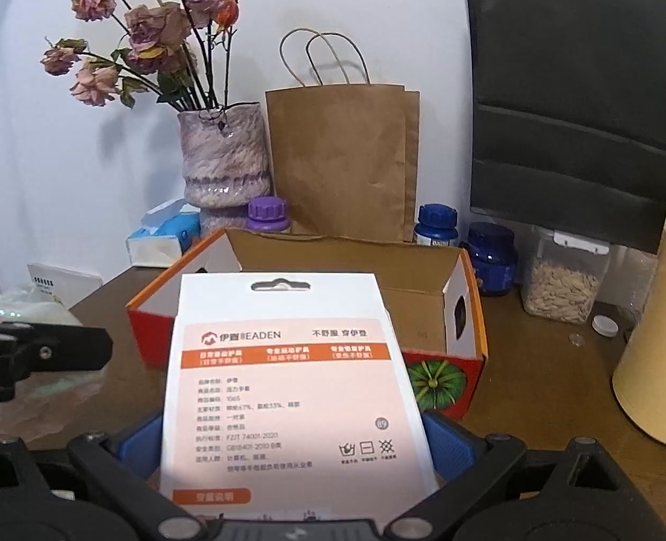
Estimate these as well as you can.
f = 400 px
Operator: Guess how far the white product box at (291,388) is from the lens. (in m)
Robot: about 0.128 m
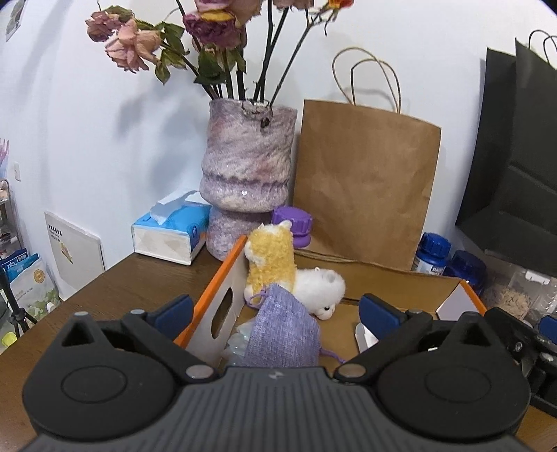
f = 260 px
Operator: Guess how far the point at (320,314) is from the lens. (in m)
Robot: about 0.297 m
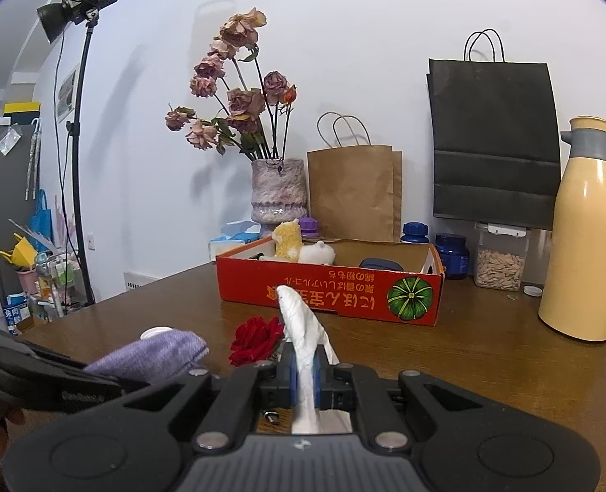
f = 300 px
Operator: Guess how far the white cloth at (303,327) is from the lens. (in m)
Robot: about 0.133 m
